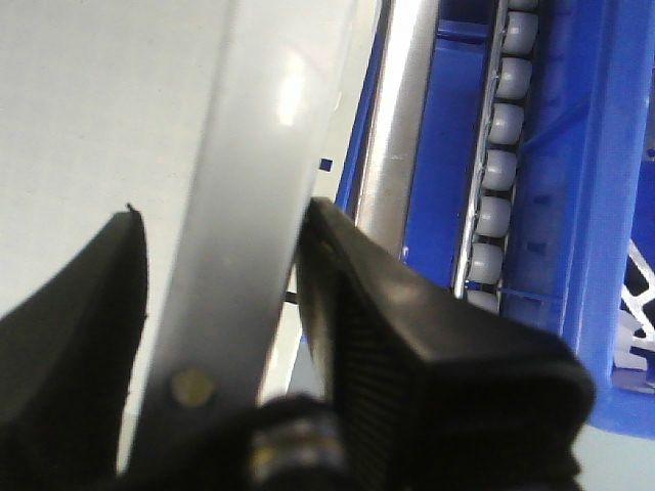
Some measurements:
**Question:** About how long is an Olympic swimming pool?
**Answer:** 50 metres

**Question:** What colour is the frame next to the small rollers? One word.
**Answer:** Blue

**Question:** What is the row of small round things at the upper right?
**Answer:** A row of grey rollers

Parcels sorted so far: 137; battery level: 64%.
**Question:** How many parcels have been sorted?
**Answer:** So far, 137 parcels have been sorted.

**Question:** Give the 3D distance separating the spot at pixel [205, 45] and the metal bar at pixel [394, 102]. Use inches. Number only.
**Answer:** 5.0

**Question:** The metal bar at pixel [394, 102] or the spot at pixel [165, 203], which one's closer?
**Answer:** spot at pixel [165, 203]

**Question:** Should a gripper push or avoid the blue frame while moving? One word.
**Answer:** Avoid

